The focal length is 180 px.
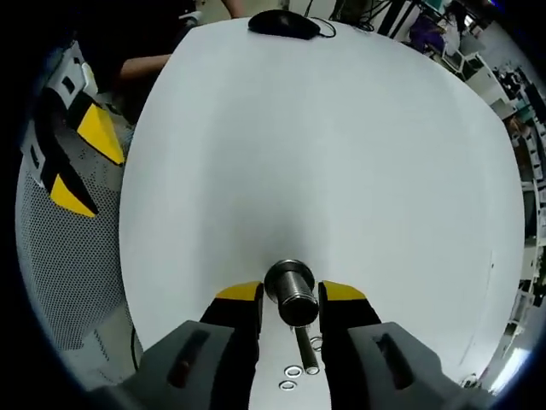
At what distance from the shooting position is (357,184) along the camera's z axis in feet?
0.502

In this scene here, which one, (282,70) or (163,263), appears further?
(282,70)

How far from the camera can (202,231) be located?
140 millimetres

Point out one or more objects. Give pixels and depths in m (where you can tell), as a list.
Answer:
- threaded stud [292, 292]
- slimmer pin [304, 348]: 0.091 m

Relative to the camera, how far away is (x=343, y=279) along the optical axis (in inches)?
5.50

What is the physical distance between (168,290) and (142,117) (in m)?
0.204

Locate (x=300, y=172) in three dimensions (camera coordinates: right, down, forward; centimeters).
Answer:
(1.5, -2.6, 15.2)

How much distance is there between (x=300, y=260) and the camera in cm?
14.1

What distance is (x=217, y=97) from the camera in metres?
0.160

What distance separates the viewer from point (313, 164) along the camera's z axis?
0.503 ft

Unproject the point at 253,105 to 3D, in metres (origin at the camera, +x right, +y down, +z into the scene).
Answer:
(-0.030, -0.098, 0.160)

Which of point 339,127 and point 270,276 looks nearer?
point 270,276

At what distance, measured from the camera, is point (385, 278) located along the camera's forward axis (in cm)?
14.2

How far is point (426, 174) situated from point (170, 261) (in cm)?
28.8

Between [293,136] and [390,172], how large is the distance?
0.340 feet

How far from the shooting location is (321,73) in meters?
0.172

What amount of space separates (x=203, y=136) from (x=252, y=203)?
8.3 cm
